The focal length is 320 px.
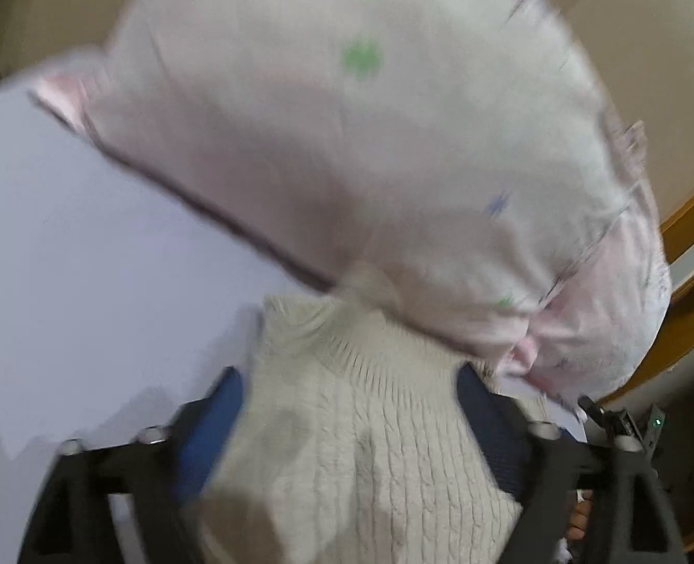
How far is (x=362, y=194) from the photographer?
20.3cm

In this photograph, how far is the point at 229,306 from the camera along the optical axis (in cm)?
16.7

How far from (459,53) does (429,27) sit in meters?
0.03

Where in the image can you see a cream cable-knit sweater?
(353, 465)

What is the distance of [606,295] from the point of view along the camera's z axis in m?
0.36

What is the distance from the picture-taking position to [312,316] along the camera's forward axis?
20.5 centimetres

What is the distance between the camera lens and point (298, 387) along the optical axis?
0.543 feet

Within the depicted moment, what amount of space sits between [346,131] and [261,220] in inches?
3.44

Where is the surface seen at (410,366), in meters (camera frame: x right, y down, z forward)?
(0.051, 0.067, 0.245)

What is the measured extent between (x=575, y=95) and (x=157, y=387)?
1.210 feet

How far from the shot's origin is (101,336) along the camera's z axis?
0.11 metres

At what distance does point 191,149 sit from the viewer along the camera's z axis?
0.608ft

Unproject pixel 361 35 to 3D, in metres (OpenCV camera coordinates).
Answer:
(0.008, -0.148, 0.150)

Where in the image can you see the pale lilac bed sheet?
[68,258]

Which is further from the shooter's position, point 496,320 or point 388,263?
point 496,320

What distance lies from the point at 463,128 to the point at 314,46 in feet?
0.36

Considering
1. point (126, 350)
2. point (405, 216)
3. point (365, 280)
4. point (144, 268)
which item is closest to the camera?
point (126, 350)

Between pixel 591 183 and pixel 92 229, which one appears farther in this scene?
pixel 591 183

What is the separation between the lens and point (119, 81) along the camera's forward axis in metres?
0.15
